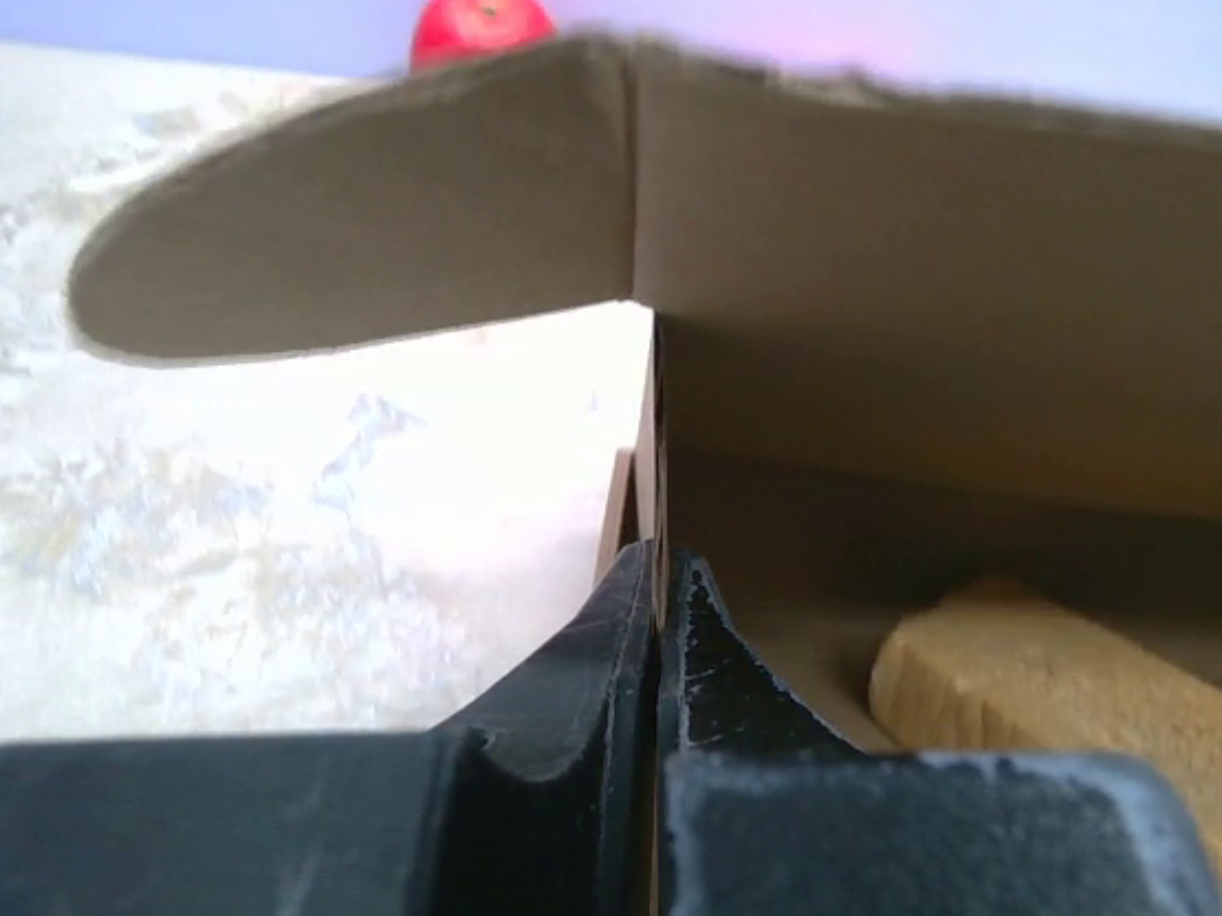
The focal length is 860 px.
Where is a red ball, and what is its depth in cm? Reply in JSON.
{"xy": [474, 16], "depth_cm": 40.7}
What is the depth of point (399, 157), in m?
0.104
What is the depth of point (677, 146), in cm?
11.5
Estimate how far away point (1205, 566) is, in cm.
29.0
